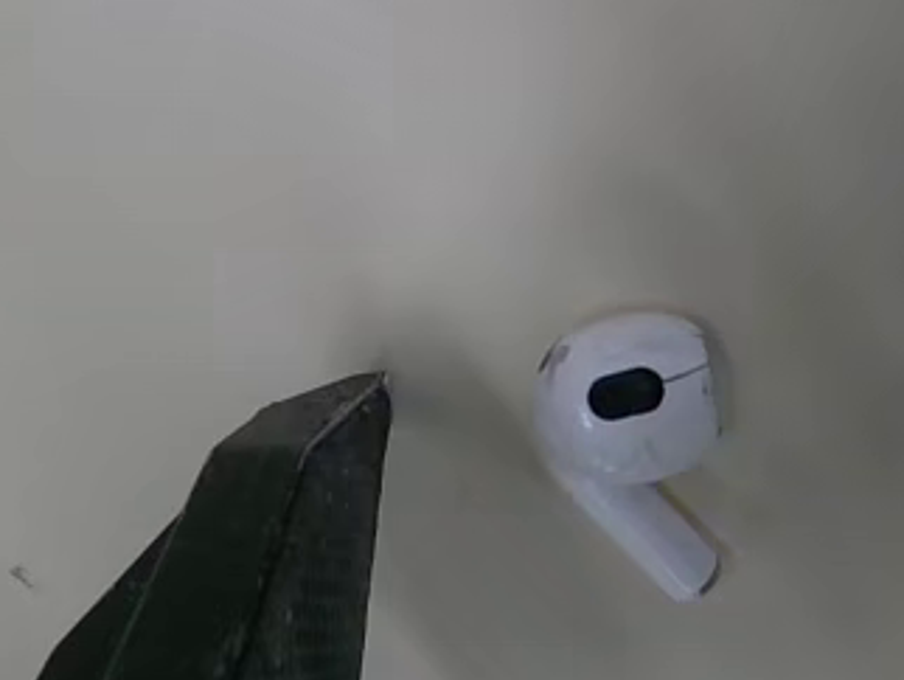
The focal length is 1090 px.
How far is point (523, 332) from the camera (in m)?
0.102
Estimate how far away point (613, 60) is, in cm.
9.4
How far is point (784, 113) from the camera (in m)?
0.095
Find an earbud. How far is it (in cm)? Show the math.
Location: (624, 389)
Edges: (546, 456), (703, 456)
Size in pixels = 703 - 546 = 157 px
Physical size ~ 1.5 cm
Distance = focal length * physical size / size in pixels = 1090 * 1.5 / 157 = 10.4 cm
